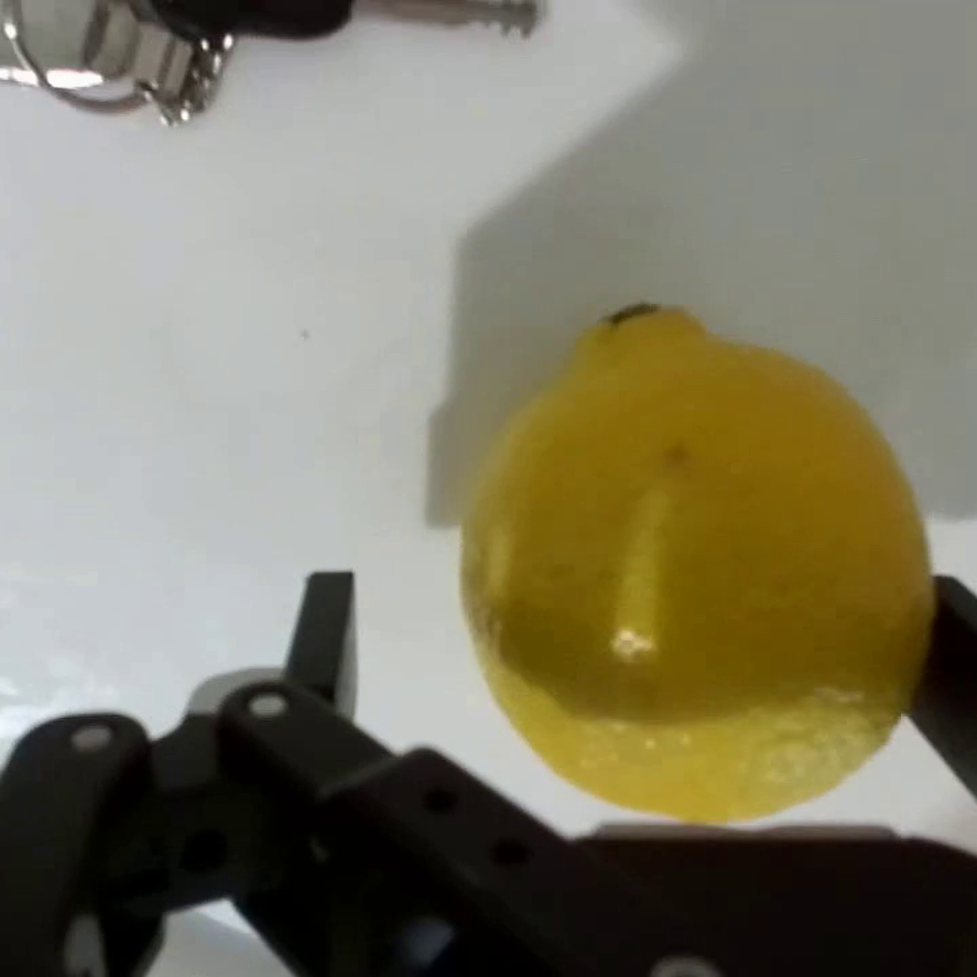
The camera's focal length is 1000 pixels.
Does the lemon have a width larger than 0.1 m? Answer yes or no. -> No
So how far away from us is the lemon in this picture, in m? Digits only. -> 0.13
